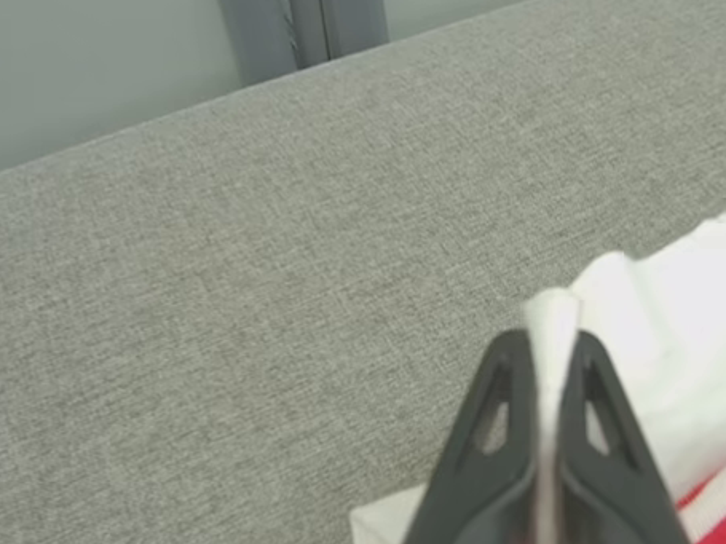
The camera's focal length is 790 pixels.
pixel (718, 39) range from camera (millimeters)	266
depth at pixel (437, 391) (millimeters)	188
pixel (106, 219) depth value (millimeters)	238
